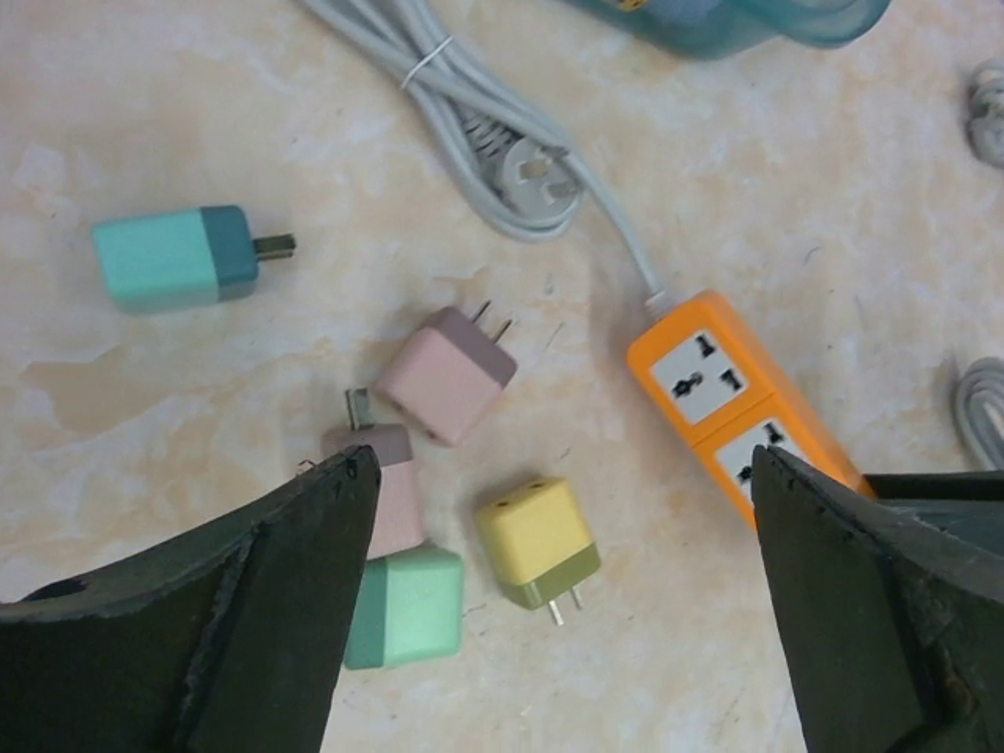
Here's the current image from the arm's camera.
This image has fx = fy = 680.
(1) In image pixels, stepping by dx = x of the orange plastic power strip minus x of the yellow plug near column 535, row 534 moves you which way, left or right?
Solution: right
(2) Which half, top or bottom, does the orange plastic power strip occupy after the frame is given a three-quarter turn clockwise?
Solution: top
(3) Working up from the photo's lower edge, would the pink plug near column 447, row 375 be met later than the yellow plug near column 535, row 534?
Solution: yes
